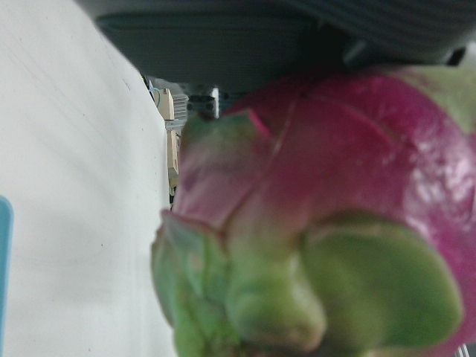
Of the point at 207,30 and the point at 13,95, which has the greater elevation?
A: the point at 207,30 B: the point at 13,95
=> A
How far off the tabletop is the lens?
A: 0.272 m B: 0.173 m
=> A
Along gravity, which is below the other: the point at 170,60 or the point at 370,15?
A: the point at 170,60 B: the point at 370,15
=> A
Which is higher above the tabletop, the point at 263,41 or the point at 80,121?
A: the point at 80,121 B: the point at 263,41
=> B
